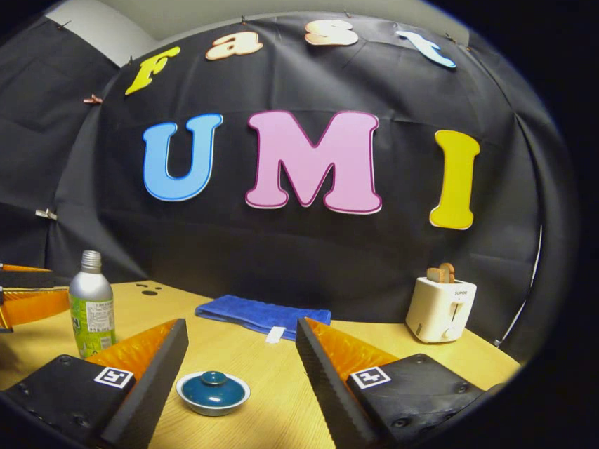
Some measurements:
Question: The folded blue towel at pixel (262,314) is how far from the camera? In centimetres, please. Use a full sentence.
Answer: Measured from the camera, the folded blue towel at pixel (262,314) is 61.2 cm away.

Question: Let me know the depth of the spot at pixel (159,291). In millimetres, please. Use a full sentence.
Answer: The camera is separated from the spot at pixel (159,291) by 690 mm.

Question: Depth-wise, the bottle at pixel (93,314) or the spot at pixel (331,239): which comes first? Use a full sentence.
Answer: Checking the bottle at pixel (93,314) against the spot at pixel (331,239), the one with less depth is the bottle at pixel (93,314).

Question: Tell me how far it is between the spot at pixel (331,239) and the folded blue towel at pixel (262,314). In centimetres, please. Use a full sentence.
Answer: Between the spot at pixel (331,239) and the folded blue towel at pixel (262,314), the distance is 31.7 cm.

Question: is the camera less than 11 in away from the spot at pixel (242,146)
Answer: no

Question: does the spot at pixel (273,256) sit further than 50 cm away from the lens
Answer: yes

